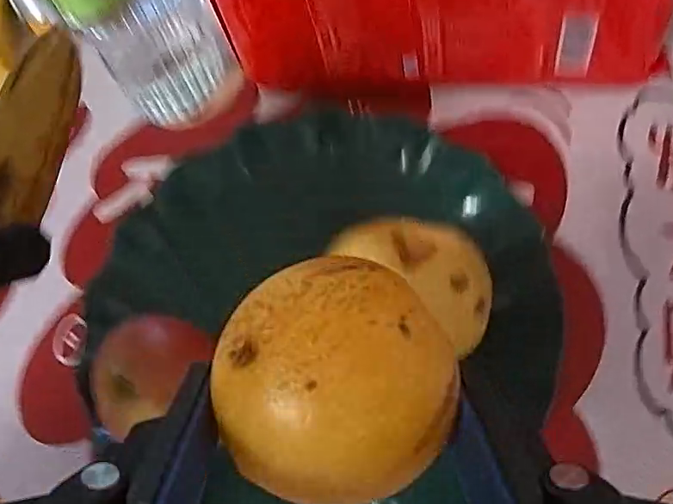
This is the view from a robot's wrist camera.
[request] Reading the objects left to right like words in a sentence, does the red apple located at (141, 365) come after or before the large orange located at (332, 372)?
[reply] before
[request] If the red apple were nudged away from the picture's centre line, which way would it travel, left or right?
[reply] left
[request] If both were the same real size, which would look smaller in the photo: the red apple or the large orange located at (332, 372)?
[reply] the red apple
[request] If the two objects were slid sideways until they lined up along the camera's line of sight, which would be blocked from view, the large orange located at (332, 372) or the red apple?
[reply] the red apple
